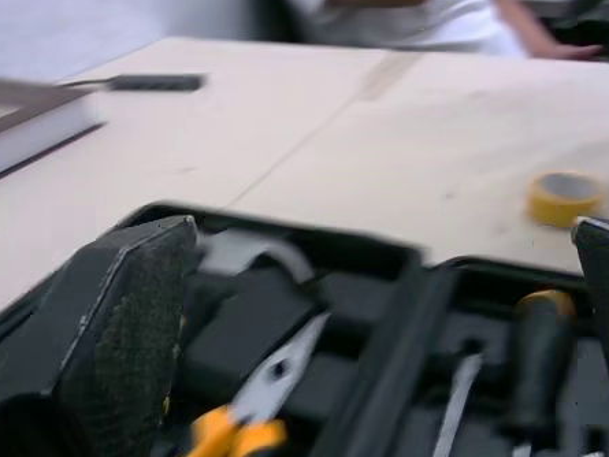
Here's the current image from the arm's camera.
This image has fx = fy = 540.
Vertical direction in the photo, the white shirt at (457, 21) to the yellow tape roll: down.
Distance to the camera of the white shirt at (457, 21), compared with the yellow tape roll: farther.
